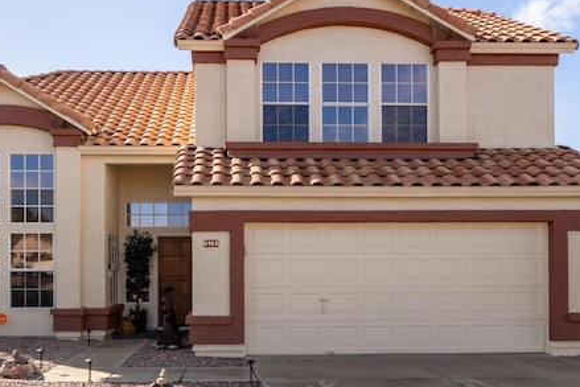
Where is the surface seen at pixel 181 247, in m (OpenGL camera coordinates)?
(-2.66, -1.33, -14.85)

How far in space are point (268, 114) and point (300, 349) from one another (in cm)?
466

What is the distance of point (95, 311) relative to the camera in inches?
512

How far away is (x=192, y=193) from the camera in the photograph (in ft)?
35.1

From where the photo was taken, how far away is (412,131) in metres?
12.7

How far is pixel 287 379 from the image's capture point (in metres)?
9.04

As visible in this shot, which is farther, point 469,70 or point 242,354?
point 469,70

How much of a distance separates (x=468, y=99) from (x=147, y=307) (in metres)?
8.78

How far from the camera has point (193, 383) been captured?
8618 millimetres

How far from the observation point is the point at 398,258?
11.5 meters

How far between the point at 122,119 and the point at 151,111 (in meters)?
1.00

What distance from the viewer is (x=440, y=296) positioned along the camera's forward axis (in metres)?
11.5

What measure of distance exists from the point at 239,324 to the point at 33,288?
514cm

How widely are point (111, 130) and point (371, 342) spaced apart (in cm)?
748

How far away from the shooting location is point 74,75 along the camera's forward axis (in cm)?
1807

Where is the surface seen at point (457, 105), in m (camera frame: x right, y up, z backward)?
(3.42, 1.80, -12.68)

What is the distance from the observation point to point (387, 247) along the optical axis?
11484 mm

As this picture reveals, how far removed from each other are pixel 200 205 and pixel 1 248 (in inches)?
204

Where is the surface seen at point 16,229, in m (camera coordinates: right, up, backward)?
(-5.97, -0.78, -13.02)

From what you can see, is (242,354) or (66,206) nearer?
(242,354)

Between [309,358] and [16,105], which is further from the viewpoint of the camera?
[16,105]
